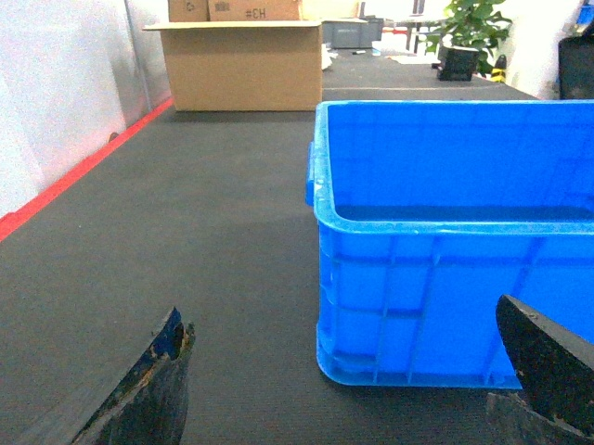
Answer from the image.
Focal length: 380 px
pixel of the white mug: Not visible
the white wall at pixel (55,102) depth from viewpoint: 765 millimeters
